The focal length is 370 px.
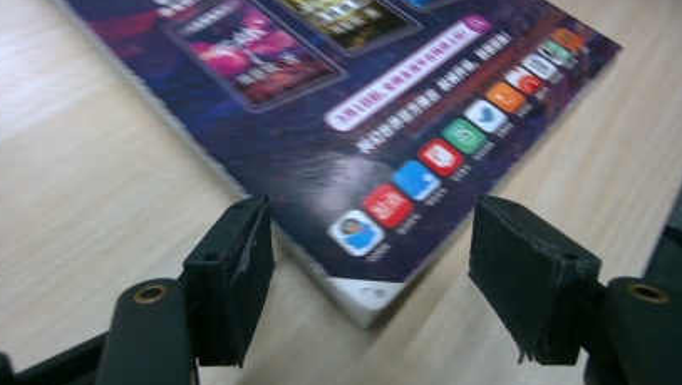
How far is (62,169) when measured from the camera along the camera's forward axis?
12.1 cm

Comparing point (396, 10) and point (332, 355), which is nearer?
point (332, 355)

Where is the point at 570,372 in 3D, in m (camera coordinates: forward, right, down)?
(0.107, 0.069, 0.054)

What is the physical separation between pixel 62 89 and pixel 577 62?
0.709ft

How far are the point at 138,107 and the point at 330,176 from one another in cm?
7.8

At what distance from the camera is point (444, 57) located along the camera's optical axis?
0.157 m

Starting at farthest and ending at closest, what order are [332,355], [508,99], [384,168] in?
[508,99]
[384,168]
[332,355]

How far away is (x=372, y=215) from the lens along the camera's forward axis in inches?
4.62

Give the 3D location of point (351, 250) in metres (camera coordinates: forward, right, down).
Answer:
(0.111, 0.003, 0.018)

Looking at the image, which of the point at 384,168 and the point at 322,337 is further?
the point at 384,168

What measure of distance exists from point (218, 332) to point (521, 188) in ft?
0.385

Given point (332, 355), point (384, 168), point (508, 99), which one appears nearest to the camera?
point (332, 355)

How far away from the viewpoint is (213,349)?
0.066m

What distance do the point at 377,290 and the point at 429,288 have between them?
20mm

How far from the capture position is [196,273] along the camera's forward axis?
6.3 cm

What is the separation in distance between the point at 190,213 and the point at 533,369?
11.7 cm

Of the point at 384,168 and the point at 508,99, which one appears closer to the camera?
the point at 384,168

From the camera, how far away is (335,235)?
0.371ft

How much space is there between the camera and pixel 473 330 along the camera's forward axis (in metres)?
0.110

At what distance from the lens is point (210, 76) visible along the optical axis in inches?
5.42

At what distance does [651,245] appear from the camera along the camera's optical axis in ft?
0.430

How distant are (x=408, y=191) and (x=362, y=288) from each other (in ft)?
0.121

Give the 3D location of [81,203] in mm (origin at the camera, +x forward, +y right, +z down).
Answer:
(116, -83, 3)
